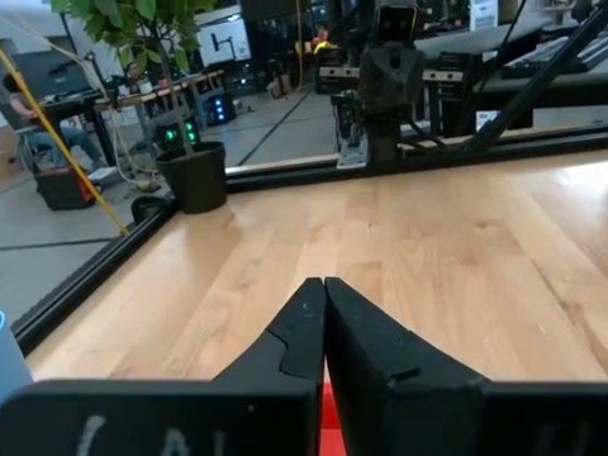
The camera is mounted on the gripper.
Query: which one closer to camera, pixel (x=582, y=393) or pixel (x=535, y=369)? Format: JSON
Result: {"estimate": "pixel (x=582, y=393)"}
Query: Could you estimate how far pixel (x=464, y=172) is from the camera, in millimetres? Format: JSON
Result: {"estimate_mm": 639}
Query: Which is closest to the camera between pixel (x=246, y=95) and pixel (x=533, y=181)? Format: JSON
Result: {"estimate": "pixel (x=533, y=181)"}
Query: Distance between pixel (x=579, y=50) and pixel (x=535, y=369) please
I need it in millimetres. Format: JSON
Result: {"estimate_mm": 529}
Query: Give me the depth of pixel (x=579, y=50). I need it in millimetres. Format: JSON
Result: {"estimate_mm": 600}
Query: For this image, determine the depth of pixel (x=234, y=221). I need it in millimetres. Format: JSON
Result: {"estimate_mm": 626}
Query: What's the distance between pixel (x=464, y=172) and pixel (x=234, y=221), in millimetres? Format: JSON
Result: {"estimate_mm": 358}
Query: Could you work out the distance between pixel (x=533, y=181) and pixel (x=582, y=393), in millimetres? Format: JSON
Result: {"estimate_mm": 604}
